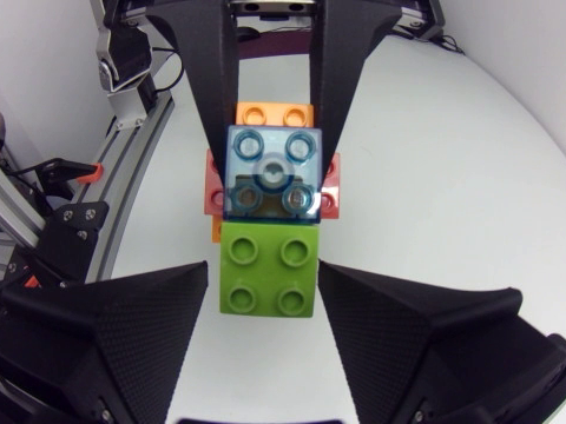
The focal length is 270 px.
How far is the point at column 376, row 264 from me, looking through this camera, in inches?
Around 9.8 in.
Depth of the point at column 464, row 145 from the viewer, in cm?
About 35.5 cm.
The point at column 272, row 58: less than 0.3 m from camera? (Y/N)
N
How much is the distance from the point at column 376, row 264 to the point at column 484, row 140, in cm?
The distance is about 33.7 cm.
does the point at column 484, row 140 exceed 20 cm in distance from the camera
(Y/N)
Y
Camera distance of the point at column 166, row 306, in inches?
3.1 in, roughly.
